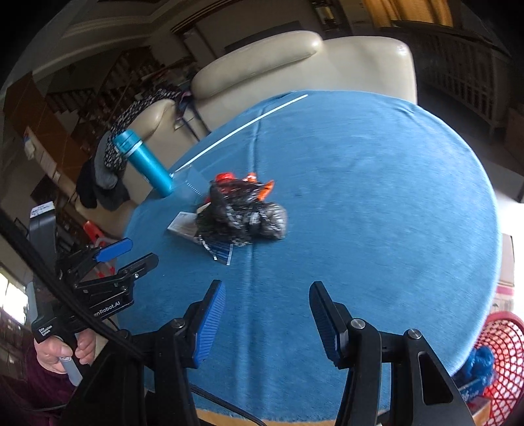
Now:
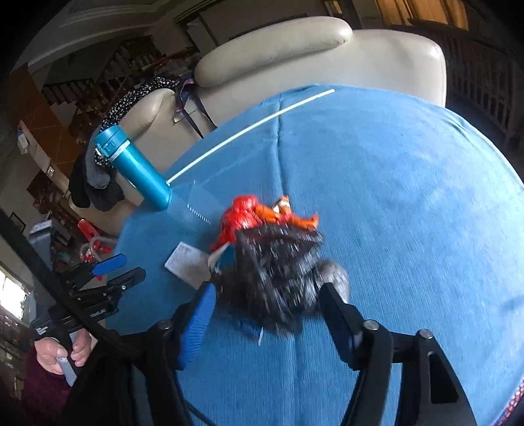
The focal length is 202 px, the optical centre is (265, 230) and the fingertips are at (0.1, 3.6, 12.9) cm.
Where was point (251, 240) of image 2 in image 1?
[221, 189]
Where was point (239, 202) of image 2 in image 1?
[220, 176]
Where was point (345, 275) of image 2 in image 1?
[285, 212]
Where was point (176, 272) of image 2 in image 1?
[176, 230]
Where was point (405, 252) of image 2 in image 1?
[333, 198]
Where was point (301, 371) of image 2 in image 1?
[255, 279]
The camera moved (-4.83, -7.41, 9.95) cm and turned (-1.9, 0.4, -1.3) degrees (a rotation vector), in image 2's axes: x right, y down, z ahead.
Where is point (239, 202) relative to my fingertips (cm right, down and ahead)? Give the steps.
Match in image 1: (220, 176)
Lens distortion: too large to triangulate
Depth ≈ 23.7 cm
Right of the camera = (x − centre x) × depth / focal length = (239 − 265) × 23.7 / 202 = -3.1 cm
Down from the camera = (y − centre y) × depth / focal length = (202 − 230) × 23.7 / 202 = -3.3 cm
Offset = (right, down, depth) − fingertips = (-3.1, -3.3, 23.7) − (0.1, 3.6, 12.9) = (-3.2, -6.9, 10.8) cm
Would closing now pinch that exact spot? no
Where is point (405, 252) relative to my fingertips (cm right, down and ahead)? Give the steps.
Match in image 1: (333, 198)
Lens distortion: too large to triangulate
Depth ≈ 16.8 cm
Right of the camera ≈ 14.2 cm
Down from the camera ≈ 2.2 cm
Offset = (right, down, depth) − fingertips = (14.2, 2.2, 16.8) − (0.1, 3.6, 12.9) = (14.1, -1.4, 3.9) cm
Would closing now pinch that exact spot? no
